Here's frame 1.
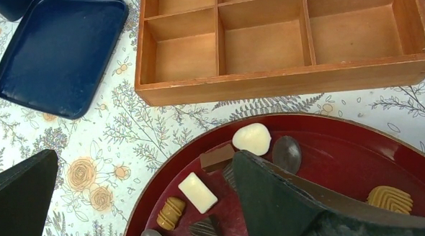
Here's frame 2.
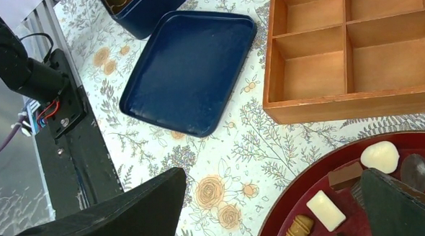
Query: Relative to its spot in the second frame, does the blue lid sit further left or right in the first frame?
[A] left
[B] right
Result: [A]
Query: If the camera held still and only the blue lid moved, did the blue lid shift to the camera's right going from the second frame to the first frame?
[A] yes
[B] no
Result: [B]
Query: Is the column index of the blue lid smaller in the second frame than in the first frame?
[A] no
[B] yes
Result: [A]
